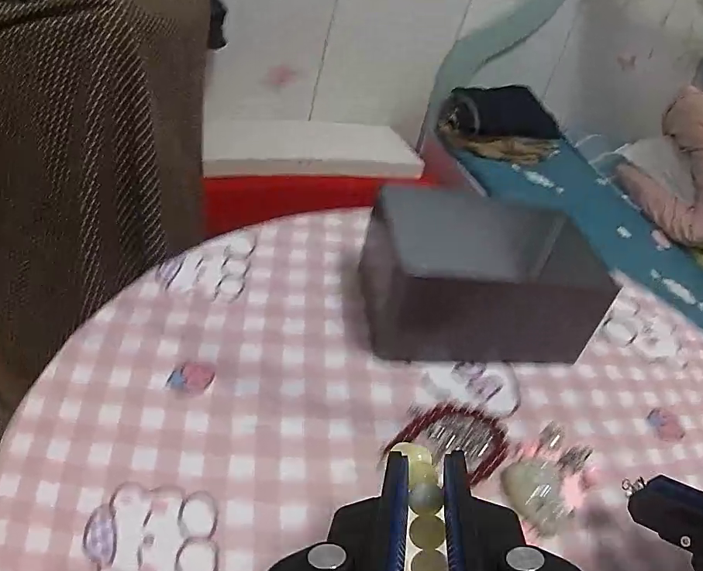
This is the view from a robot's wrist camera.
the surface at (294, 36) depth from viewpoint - 1299mm
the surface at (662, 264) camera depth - 1095mm
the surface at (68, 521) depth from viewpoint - 172mm
